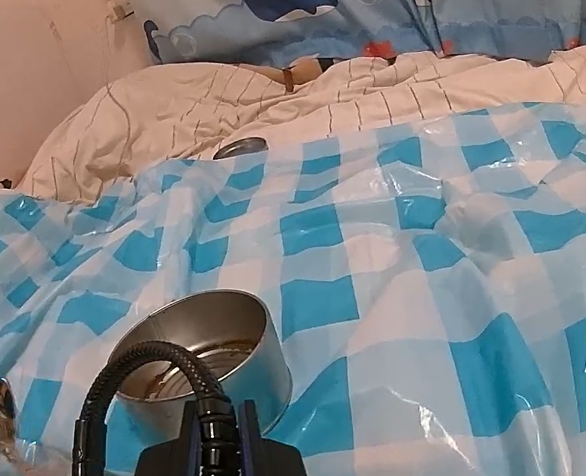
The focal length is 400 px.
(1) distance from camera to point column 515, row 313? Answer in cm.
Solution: 18.0
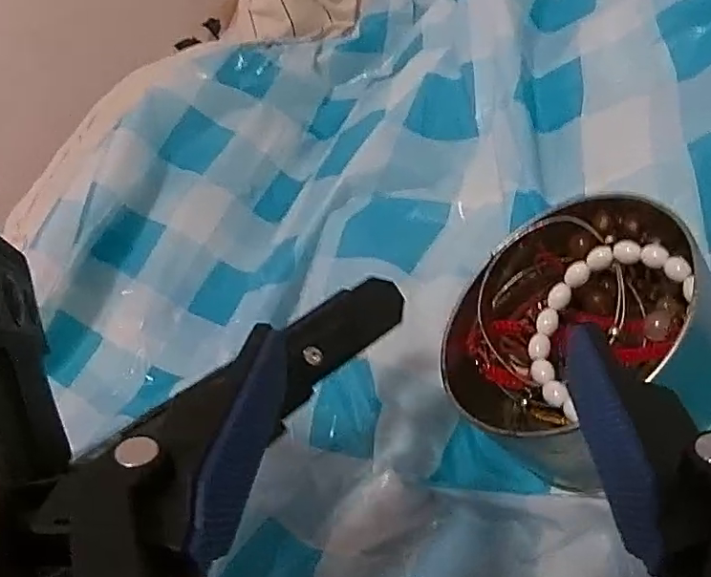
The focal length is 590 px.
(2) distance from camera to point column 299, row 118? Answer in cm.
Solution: 56.9
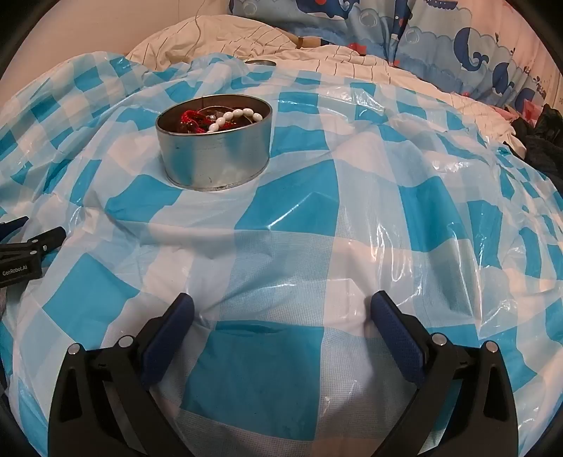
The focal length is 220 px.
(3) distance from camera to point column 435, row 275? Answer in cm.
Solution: 10.3
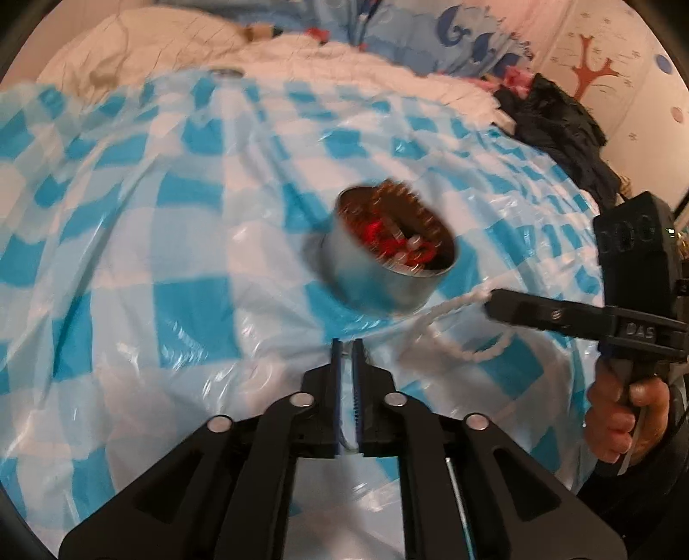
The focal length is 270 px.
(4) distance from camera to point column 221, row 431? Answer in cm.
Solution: 6.4
